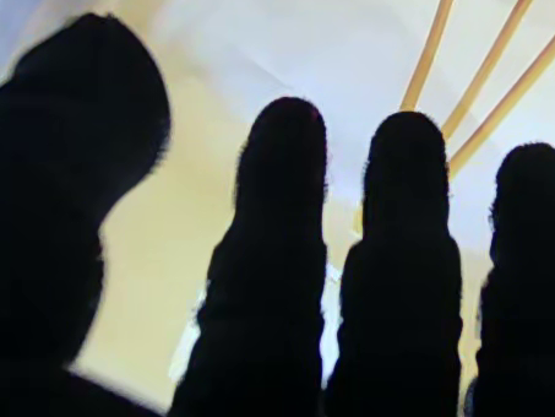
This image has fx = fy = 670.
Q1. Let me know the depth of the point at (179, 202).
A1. About 639 mm.

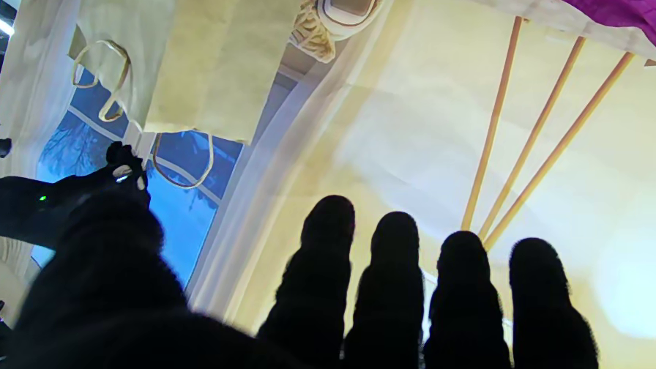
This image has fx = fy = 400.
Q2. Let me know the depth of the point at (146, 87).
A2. About 320 mm.

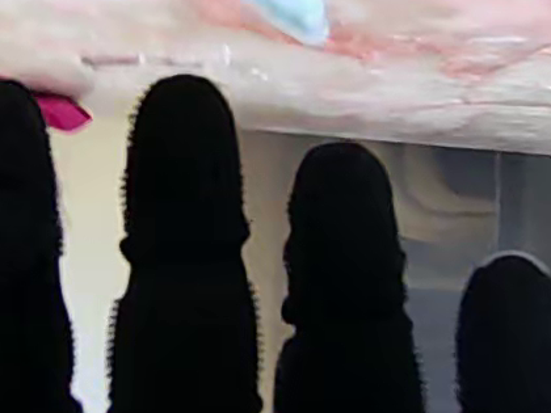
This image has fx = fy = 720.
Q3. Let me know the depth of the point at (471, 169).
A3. About 703 mm.

